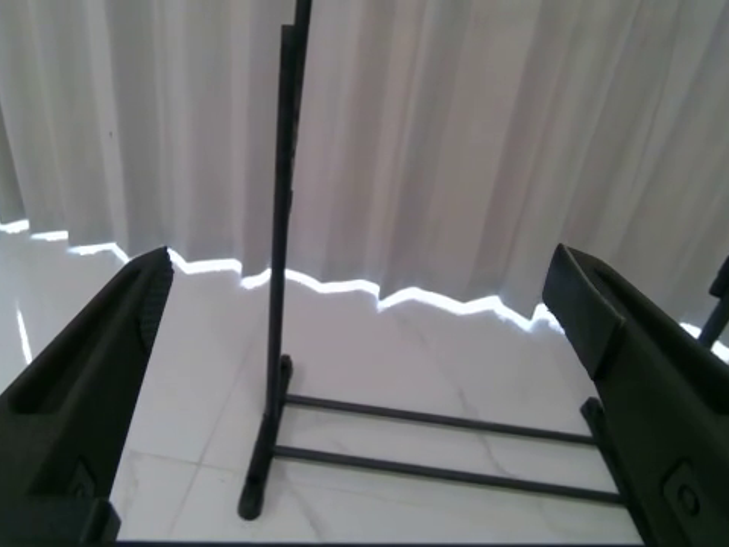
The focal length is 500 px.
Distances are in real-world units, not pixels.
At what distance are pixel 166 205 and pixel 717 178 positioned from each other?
4.919 feet

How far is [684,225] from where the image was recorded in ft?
4.584

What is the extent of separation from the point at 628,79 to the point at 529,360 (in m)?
0.727

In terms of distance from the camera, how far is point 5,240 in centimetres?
142.4

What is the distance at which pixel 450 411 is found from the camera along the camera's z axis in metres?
1.126

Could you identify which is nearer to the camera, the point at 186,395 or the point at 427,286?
the point at 186,395

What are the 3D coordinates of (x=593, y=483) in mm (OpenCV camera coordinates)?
(448, 416, 1010)

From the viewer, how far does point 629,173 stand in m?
1.331

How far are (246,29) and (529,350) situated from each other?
111.3 centimetres

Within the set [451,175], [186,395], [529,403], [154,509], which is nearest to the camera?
[154,509]

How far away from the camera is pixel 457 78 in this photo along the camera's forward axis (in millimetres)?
1263

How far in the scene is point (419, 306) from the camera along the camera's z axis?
1.481m

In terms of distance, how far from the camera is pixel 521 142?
1.319 m

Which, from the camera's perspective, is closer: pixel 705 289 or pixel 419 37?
pixel 419 37

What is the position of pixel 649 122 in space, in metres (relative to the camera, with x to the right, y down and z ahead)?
(0.695, -0.371, 1.275)

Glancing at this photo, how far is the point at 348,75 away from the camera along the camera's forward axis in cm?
126.6

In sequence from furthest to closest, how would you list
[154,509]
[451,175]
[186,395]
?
1. [451,175]
2. [186,395]
3. [154,509]

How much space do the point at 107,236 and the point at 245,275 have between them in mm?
466

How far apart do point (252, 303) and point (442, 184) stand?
61.9cm

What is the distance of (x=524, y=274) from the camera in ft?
4.818

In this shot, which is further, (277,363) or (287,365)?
(287,365)

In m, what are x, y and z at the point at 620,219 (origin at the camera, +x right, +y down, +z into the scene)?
(0.678, -0.143, 1.379)

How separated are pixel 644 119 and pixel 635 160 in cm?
10.1
